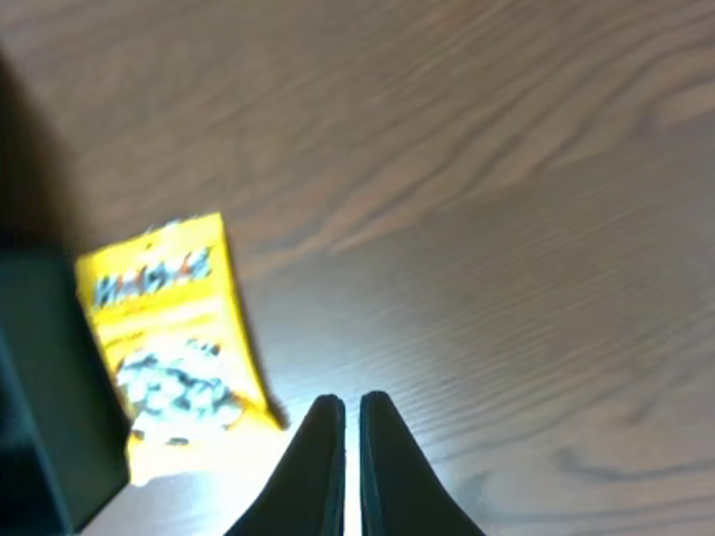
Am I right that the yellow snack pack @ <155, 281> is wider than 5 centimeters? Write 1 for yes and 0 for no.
1
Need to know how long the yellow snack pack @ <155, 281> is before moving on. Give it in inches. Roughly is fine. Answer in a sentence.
Lengthwise, the yellow snack pack @ <155, 281> comes in at around 7 inches.
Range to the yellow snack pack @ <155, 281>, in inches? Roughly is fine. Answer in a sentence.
The distance from the camera to the yellow snack pack @ <155, 281> is 15 inches.
